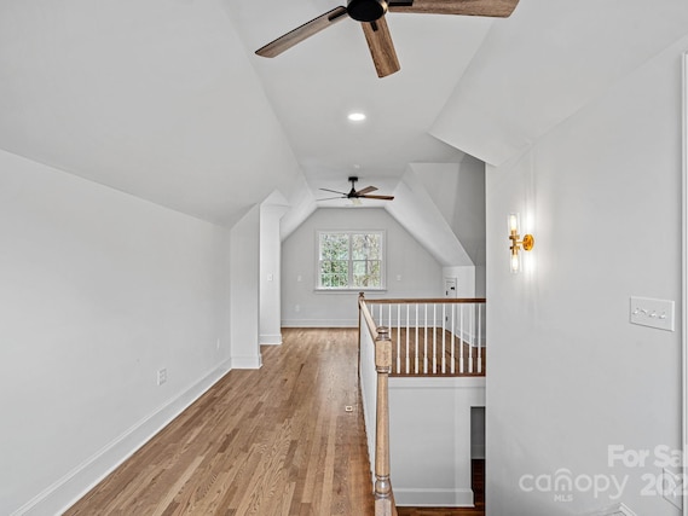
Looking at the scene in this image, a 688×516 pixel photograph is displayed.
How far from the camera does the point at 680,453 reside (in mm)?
1757

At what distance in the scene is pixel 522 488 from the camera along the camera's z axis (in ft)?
10.4

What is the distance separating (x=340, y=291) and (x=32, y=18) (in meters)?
8.46

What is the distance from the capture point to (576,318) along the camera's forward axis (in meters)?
2.52

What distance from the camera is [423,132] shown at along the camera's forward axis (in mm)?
4367

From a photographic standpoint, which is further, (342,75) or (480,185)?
(480,185)

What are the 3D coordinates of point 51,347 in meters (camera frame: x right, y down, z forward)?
(-1.65, 0.50, 2.47)

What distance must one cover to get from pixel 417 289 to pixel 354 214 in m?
2.21

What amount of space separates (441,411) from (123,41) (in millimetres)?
4138

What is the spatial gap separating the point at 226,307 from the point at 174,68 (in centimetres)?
402

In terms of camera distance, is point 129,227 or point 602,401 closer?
point 602,401

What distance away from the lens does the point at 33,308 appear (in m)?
2.33

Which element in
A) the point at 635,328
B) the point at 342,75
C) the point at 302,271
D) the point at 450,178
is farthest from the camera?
the point at 302,271

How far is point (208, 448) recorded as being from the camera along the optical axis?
3.45 m

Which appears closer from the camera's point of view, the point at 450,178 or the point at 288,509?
the point at 288,509

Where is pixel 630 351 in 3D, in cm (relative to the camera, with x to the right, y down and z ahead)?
(134, 44, 204)

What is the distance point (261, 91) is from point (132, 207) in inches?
52.9

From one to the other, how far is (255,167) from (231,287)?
211 cm

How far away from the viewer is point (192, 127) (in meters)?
3.02

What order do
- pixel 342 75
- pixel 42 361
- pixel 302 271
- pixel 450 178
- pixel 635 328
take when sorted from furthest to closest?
pixel 302 271
pixel 450 178
pixel 342 75
pixel 42 361
pixel 635 328

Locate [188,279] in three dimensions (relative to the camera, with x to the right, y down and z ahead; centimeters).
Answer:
(-162, 22, 453)

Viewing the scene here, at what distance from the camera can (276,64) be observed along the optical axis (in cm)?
292

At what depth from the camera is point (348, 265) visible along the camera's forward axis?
9.91m
